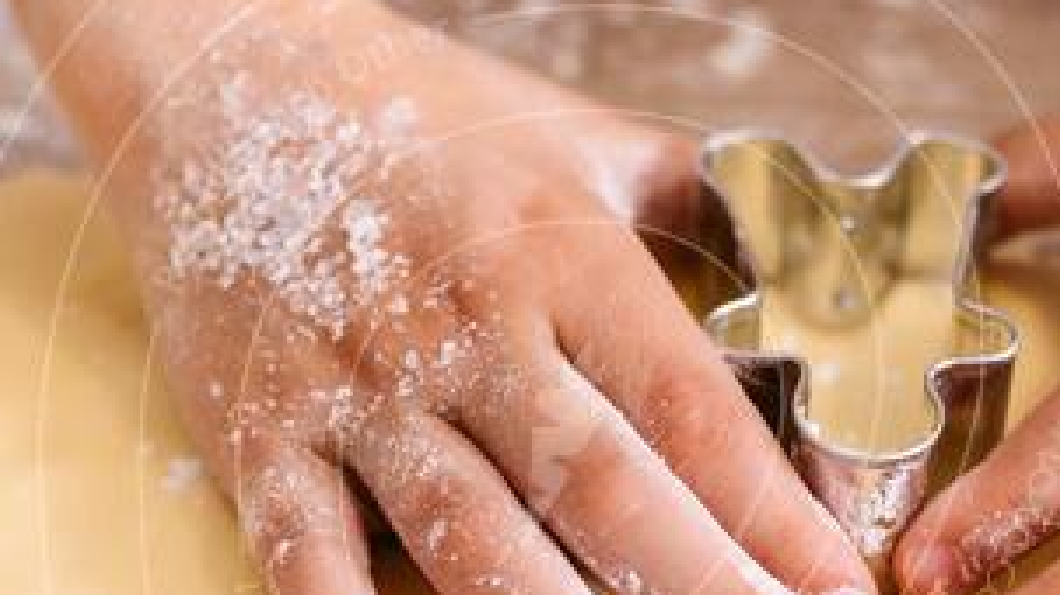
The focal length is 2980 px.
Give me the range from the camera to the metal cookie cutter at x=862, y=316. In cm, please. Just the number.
46.9
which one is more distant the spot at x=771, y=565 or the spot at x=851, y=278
spot at x=851, y=278
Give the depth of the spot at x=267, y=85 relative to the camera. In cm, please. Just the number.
45.0
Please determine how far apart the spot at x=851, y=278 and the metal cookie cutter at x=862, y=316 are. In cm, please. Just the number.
0.8
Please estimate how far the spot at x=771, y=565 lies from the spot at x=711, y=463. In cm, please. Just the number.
1.6
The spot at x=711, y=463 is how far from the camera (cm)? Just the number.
40.7
